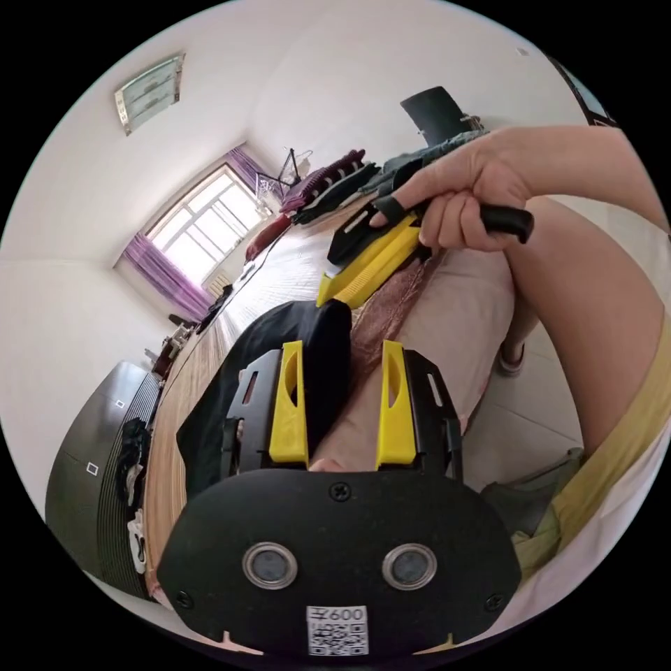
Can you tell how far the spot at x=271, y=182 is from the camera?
About 9.9 feet from the camera.

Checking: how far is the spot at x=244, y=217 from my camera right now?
Somewhere near 14.1 feet.

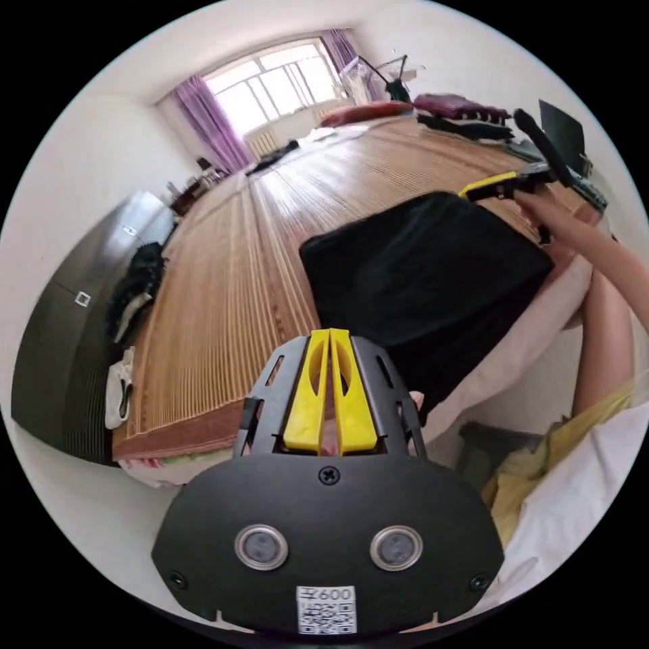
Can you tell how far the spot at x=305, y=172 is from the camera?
About 2.5 feet from the camera.

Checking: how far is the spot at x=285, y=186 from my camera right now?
Somewhere near 2.5 feet.

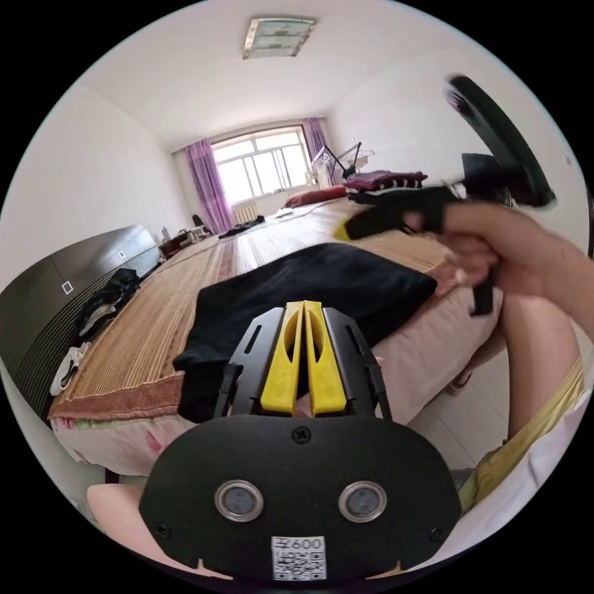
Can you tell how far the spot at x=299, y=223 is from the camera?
About 3.9 feet from the camera.

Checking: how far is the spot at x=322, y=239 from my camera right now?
Somewhere near 2.4 feet.

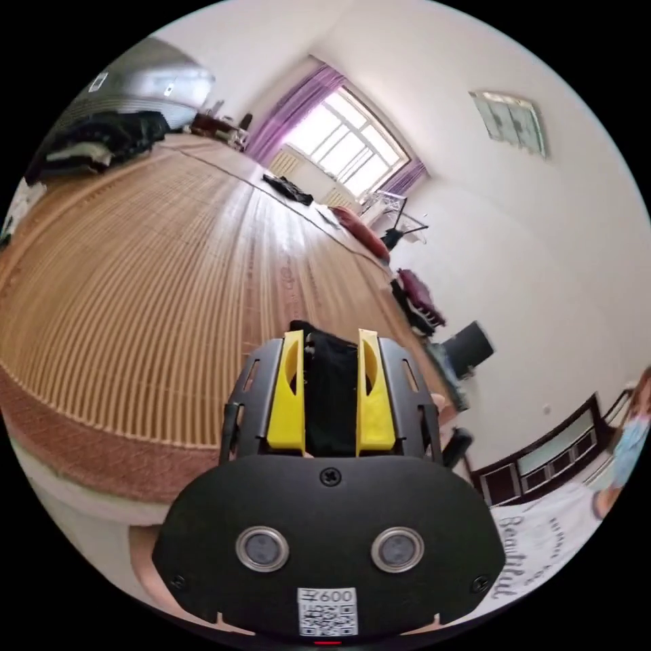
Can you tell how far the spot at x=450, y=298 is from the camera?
About 11.2 feet from the camera.

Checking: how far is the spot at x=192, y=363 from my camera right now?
Somewhere near 0.9 feet.

